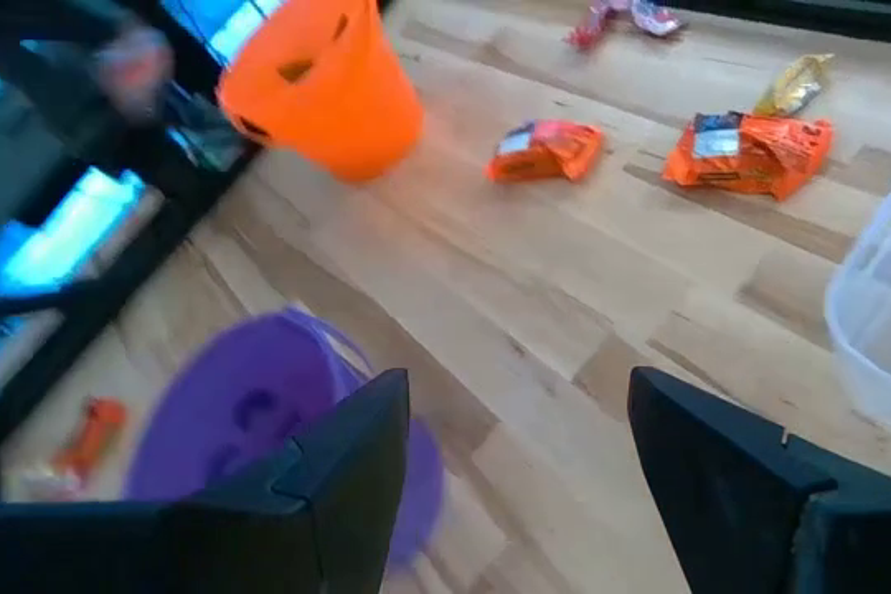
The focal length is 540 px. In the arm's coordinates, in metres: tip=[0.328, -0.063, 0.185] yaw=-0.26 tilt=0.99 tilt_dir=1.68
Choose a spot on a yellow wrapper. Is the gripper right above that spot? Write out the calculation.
Yellow wrapper: at (801, 81)
Going straight down, the gripper lands at: (697, 521)
Offset right in the image ≈ 0.107 m
Offset up in the image ≈ 0.235 m
Image right, in the arm's axes = (cos(yaw), sin(yaw)) = (cos(-0.26), sin(-0.26)) = (0.966, -0.257)
Image up, in the arm's axes = (-sin(yaw), cos(yaw)) = (0.257, 0.966)
Move = offset right × image right + offset up × image up = 0.107 × (0.966, -0.257) + 0.235 × (0.257, 0.966) = (0.164, 0.200) m
Goal = tip + move = (0.328, -0.063) + (0.164, 0.200) = (0.492, 0.137) m
Length of the move = √(0.164² + 0.200²) = 0.259 m
Lined up (within 0.02 m)? 0.259 ≥ 0.02, so no
